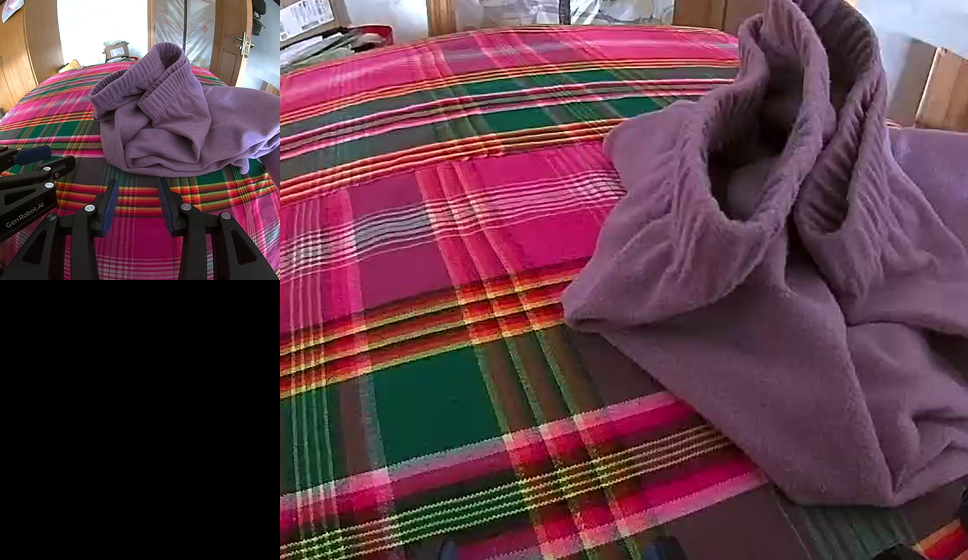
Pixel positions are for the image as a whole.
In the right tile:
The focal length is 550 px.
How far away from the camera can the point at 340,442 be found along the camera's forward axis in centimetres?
13.7

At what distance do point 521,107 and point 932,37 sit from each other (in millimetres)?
1138

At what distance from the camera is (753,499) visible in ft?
0.46

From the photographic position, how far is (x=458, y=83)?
38.8cm

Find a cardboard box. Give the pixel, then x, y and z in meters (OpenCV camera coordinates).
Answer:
(297, 10), at (-0.477, -0.462, 0.673)

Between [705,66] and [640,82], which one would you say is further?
[705,66]

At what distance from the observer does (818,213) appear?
6.86 inches

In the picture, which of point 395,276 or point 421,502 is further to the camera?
point 395,276

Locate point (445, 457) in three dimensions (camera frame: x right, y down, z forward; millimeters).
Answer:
(-50, 48, 139)

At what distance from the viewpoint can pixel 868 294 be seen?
0.581 feet

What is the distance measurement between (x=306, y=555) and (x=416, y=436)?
0.155 feet

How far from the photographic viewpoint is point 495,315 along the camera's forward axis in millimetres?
186

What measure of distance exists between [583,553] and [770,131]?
153 mm

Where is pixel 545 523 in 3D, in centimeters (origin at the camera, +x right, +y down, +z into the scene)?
(-1.9, 6.2, 12.7)

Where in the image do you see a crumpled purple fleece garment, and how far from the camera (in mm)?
(823,321), 150 mm

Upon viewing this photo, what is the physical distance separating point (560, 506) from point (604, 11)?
1754 mm

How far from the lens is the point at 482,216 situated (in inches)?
9.36

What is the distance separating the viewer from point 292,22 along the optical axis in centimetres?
67.7

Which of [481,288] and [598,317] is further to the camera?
[481,288]
